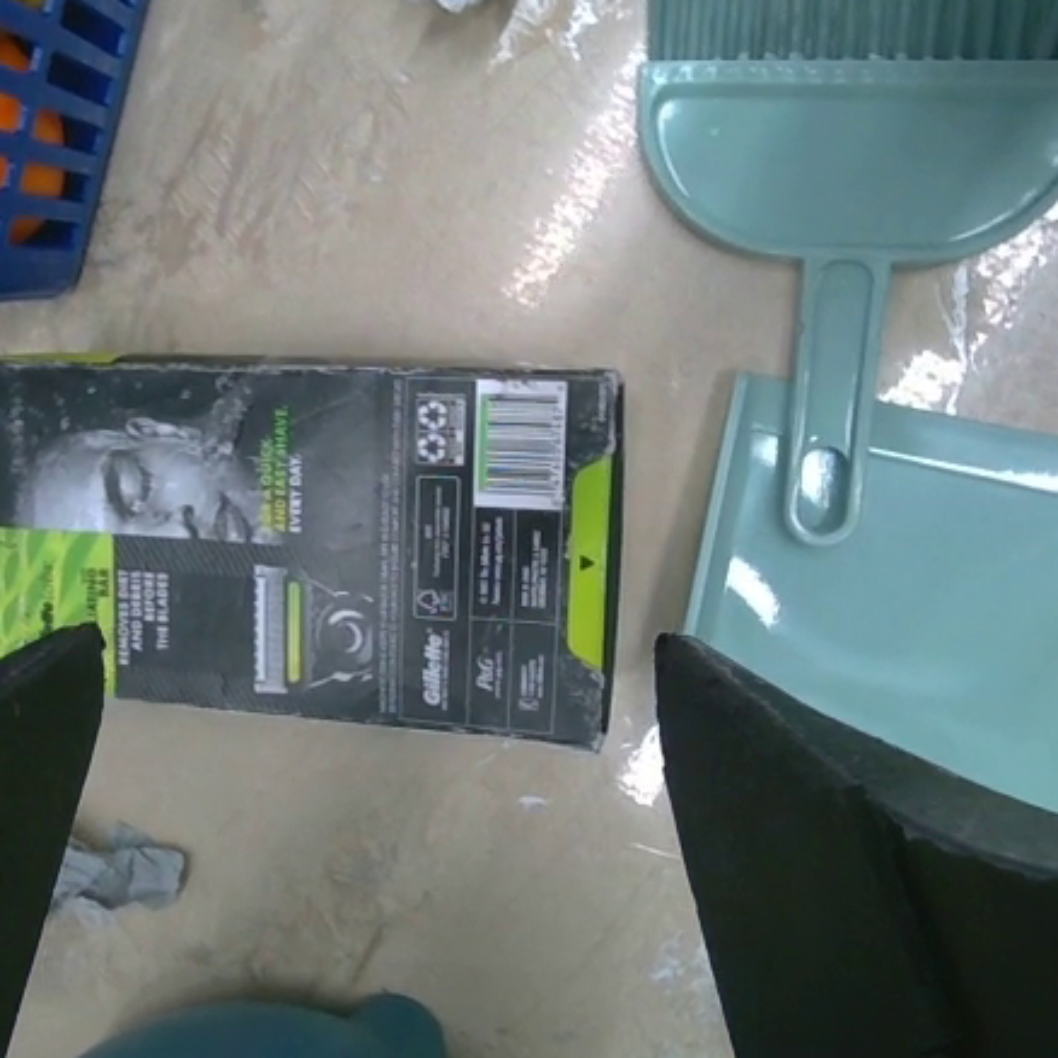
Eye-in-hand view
Q1. Which way should the camera turn, right or left, for the brush handle at 827,436 to leave the frame before whatever is at the centre of the current view does?
A1. Left.

Q2. Pushing it away from the image centre, which direction does the brush handle at 827,436 go: right or left?
A2. Right.

